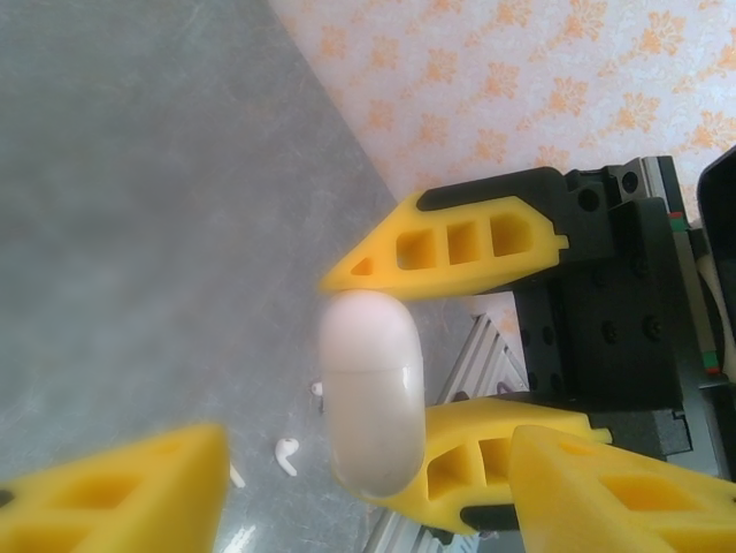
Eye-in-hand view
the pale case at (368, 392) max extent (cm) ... 4.2
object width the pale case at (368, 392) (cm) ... 2.1
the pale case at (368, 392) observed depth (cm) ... 8.9
